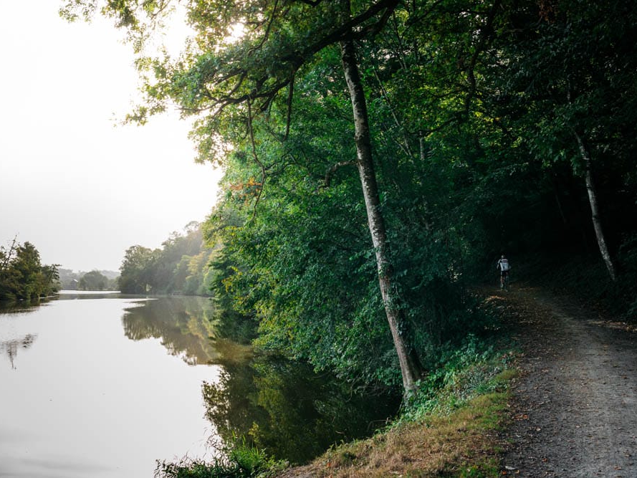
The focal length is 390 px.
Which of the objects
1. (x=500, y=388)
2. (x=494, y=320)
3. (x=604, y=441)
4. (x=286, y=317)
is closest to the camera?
(x=604, y=441)

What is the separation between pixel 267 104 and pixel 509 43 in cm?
696

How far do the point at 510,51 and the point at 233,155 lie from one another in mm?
8462

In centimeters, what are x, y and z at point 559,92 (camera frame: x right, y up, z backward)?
(785, 479, -1273)

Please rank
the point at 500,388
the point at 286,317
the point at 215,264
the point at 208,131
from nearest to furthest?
the point at 500,388
the point at 208,131
the point at 286,317
the point at 215,264

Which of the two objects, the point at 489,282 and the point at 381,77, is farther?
the point at 489,282

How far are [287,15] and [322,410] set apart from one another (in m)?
10.5

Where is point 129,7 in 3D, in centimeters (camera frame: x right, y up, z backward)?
(-336, 411, -684)

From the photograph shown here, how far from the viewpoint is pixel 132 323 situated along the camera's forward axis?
37652mm

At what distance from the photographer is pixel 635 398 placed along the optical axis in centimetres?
606

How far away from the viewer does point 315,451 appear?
9077 mm

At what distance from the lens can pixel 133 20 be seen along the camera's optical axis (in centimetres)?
703

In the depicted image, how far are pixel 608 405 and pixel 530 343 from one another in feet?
12.4

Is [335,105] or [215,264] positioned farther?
[215,264]

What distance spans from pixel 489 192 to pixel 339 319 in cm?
598

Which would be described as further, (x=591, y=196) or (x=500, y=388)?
(x=591, y=196)

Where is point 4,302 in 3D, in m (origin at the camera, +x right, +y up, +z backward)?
(-54.24, -11.03, -66.36)

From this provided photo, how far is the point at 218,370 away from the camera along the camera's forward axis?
17717 mm

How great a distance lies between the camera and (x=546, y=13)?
281 inches

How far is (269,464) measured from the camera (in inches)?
302

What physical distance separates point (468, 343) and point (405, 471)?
20.1 feet

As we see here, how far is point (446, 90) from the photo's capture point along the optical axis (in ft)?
42.6

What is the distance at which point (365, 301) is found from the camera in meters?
11.0
